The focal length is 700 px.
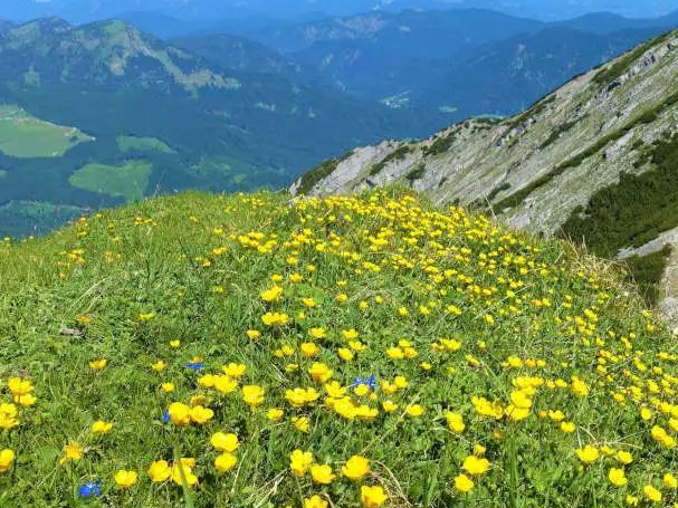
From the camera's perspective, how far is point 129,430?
5684 mm

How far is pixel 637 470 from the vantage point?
18.8ft

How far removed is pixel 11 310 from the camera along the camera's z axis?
828cm

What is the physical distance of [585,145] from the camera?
2216 inches

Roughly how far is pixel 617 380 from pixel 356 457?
195 inches

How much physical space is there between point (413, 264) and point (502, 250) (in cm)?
275

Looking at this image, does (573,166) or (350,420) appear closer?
(350,420)

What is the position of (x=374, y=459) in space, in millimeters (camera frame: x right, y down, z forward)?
(285, 1479, 5173)

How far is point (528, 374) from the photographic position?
7379 millimetres

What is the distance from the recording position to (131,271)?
31.7ft

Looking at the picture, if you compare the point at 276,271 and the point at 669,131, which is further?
the point at 669,131

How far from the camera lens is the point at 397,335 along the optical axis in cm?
764

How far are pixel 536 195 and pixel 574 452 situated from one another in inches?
1909

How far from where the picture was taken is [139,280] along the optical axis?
9123mm

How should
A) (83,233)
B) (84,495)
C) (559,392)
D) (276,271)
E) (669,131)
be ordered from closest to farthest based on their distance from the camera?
(84,495)
(559,392)
(276,271)
(83,233)
(669,131)

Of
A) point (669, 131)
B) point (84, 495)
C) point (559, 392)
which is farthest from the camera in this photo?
point (669, 131)

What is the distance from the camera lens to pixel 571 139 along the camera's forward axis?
200ft

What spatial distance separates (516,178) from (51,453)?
59.2 m

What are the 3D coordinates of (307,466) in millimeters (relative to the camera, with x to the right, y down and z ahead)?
(-165, 1313, 4529)

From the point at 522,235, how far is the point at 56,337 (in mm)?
9820

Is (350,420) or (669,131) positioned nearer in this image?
(350,420)

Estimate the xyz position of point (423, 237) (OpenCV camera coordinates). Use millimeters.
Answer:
(1513, -297, 12103)

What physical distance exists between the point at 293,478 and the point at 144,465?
1.06m
